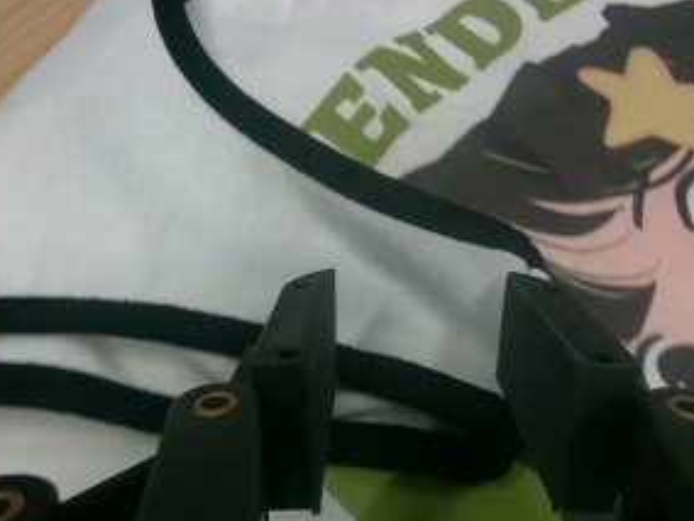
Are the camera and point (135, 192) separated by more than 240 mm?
No
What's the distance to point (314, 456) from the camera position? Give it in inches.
2.9 in
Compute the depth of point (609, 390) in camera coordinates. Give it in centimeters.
6.6 cm
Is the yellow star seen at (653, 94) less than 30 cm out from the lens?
Yes
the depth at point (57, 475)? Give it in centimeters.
11.4 cm
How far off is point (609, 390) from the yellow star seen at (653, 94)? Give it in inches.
4.1 in
